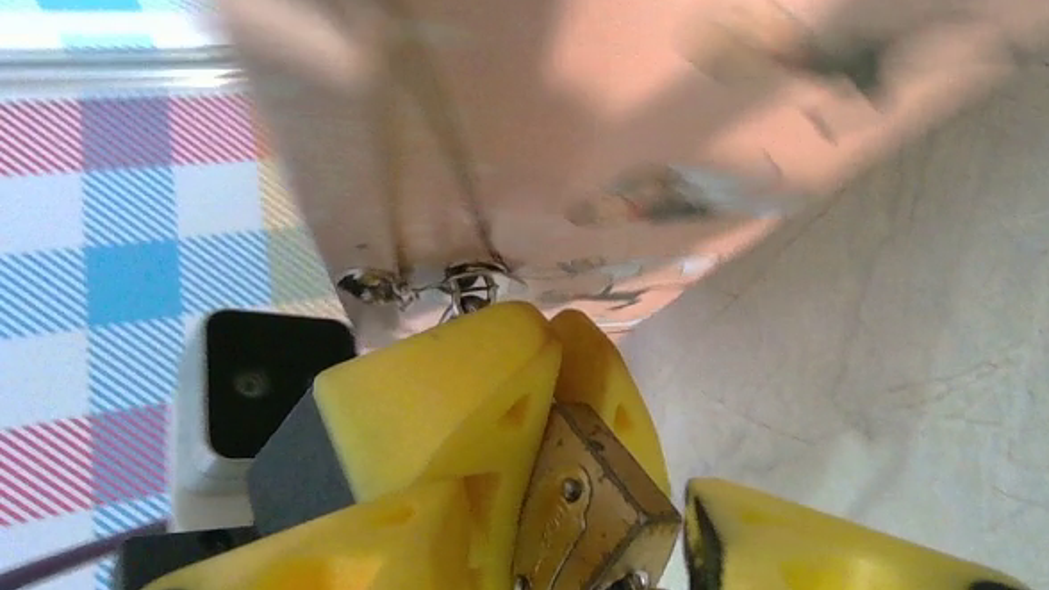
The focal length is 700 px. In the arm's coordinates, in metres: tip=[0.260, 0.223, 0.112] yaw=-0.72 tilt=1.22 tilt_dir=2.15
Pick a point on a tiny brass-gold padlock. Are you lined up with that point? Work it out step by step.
Tiny brass-gold padlock: pixel (589, 532)
Going straight down, the gripper lands at: (618, 504)
Gap right in the picture ≈ -0.002 m
Gap up in the picture ≈ -0.005 m
Picture right, in the arm's axes = (cos(yaw), sin(yaw)) = (cos(-0.72), sin(-0.72)) = (0.752, -0.659)
Picture up, in the arm's axes = (-sin(yaw), cos(yaw)) = (0.659, 0.752)
Move = gap right · picture right + gap up · picture up = -0.002 · (0.752, -0.659) + (-0.005) · (0.659, 0.752) = (-0.005, -0.002) m
New position = tip + move = (0.260, 0.223) + (-0.005, -0.002) = (0.255, 0.221) m
Length of the move = √((-0.005)² + (-0.002)²) = 0.005 m
Lined up (within 0.02 m)? 0.005 < 0.02, so yes
